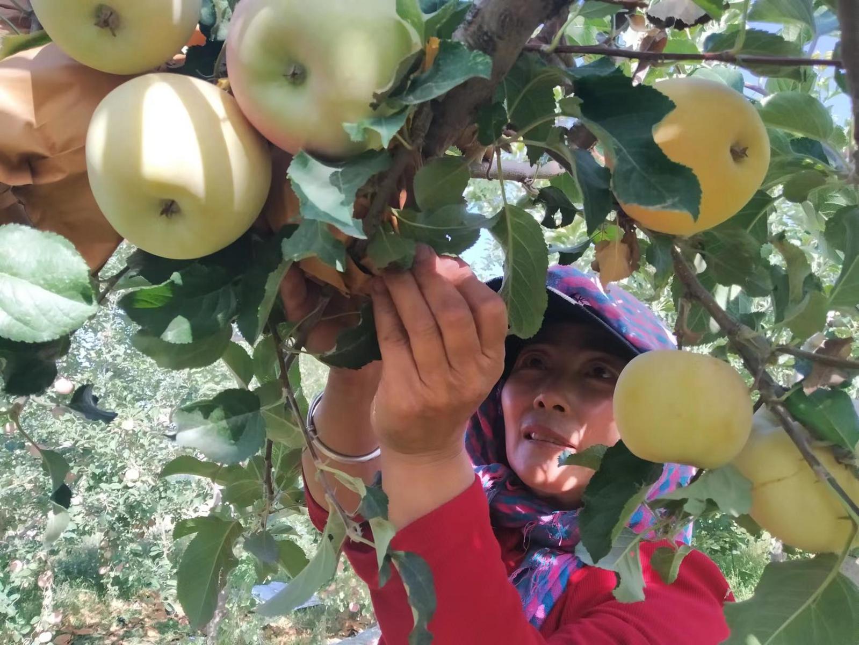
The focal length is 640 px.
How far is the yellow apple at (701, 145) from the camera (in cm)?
48.7
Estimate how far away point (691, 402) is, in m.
0.515
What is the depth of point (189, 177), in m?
0.407
